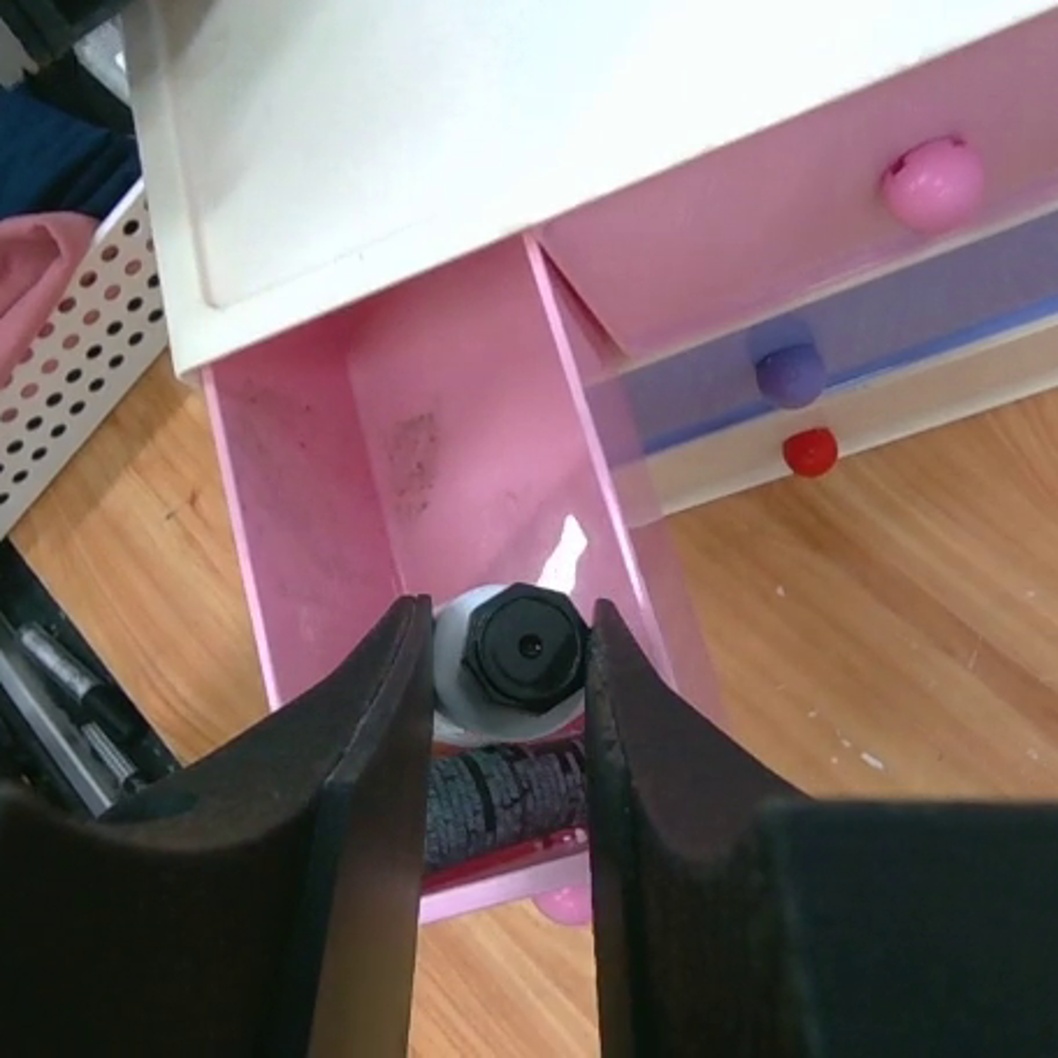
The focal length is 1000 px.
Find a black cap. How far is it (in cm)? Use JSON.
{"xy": [525, 627], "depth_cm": 13.8}
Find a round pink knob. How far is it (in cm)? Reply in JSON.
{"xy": [936, 182], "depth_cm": 19.3}
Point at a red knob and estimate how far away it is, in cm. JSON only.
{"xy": [813, 444], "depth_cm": 35.0}
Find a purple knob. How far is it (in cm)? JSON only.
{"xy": [792, 379], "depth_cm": 27.9}
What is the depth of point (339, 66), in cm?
20.2
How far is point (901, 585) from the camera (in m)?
0.373
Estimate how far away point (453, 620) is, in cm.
14.1
